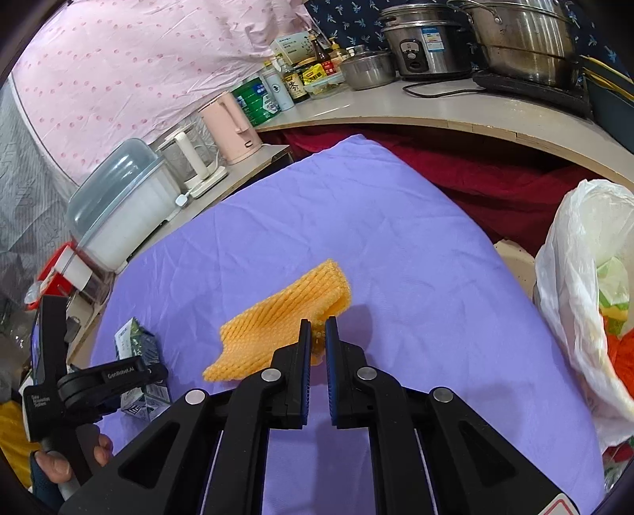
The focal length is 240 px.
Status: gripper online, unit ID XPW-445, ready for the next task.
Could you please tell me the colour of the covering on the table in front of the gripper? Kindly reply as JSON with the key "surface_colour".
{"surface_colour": "purple"}

Work out how far the point at (357, 87) is from the camera's viewpoint.
635 millimeters.

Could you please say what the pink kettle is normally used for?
Boiling water

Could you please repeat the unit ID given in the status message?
XPW-445

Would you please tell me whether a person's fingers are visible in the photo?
Yes, at the lower left.

the counter seen at (416, 106) further from lens than the pink kettle seen at (232, 126)
Yes or no?
No.

